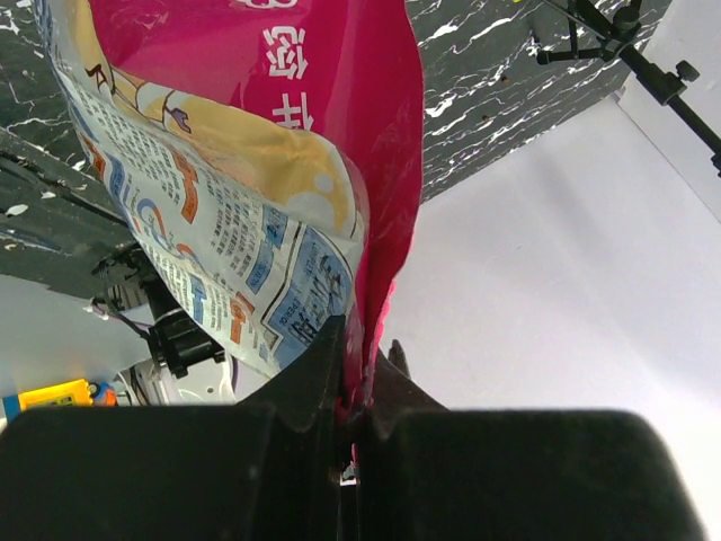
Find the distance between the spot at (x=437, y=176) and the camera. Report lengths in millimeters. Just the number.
735
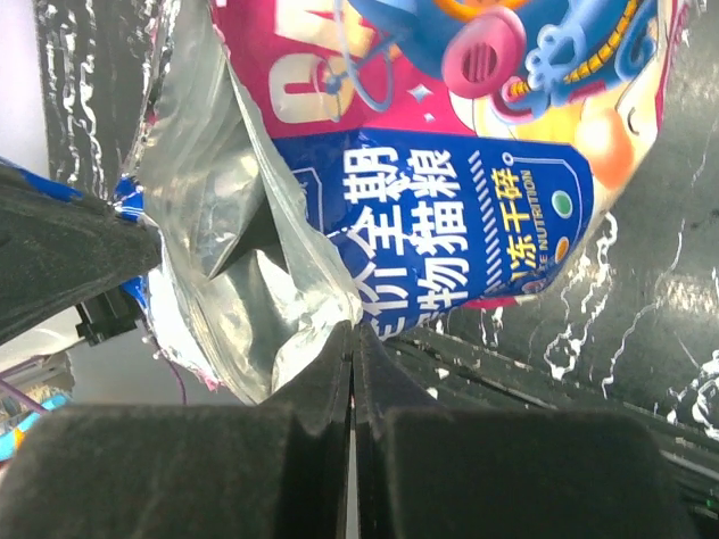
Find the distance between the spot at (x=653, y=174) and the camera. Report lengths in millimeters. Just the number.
304
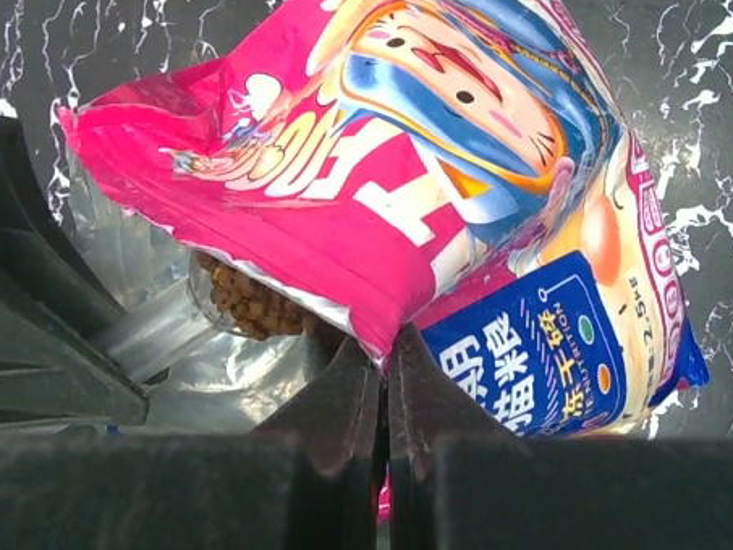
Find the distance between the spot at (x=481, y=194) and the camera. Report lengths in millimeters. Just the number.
140
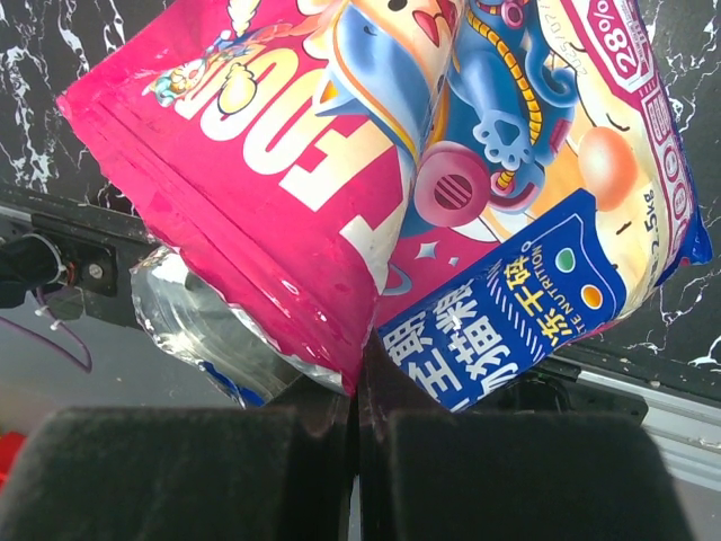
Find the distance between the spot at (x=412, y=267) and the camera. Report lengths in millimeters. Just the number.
145
